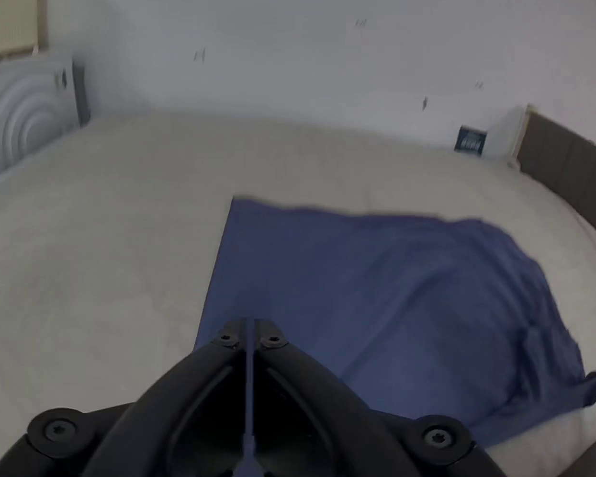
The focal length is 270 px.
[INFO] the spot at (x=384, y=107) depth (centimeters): 103.7
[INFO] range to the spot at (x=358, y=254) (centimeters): 44.6
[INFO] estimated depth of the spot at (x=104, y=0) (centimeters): 65.0
